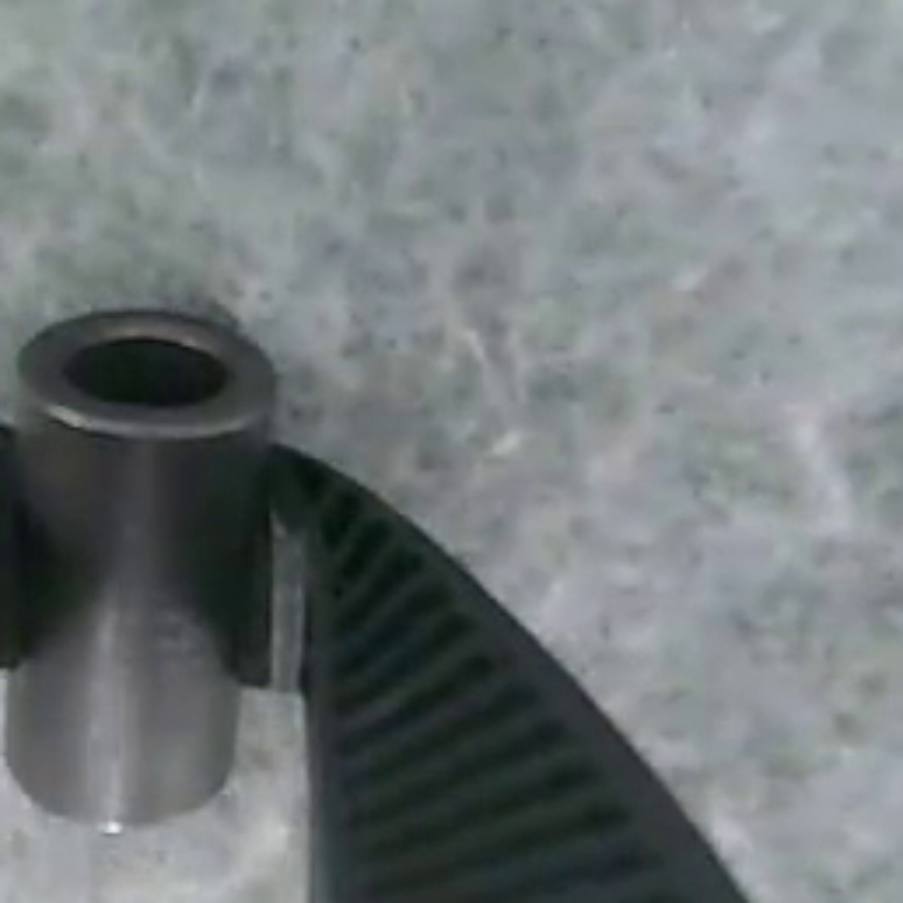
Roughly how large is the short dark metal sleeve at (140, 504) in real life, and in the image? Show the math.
True span ~ 3.8 cm
Edge pixels: (125, 825), (150, 314)
Apparent span = sqrt((150 - 125)**2 + (825 - 314)**2) = 512 px
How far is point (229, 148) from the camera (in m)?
0.12
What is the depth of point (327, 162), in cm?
11.7
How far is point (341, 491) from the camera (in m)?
0.12
